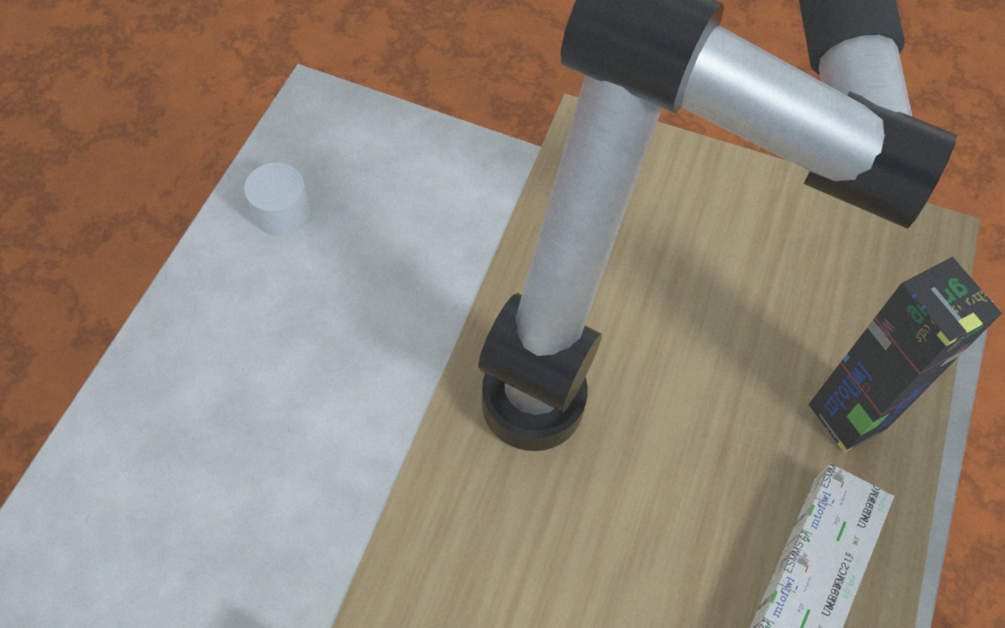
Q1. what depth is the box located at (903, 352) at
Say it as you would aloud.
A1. sixty-three centimetres

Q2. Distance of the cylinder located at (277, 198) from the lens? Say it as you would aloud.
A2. eighty centimetres

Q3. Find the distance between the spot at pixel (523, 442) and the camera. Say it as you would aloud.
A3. seventy-two centimetres

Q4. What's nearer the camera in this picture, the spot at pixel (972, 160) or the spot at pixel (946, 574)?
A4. the spot at pixel (946, 574)

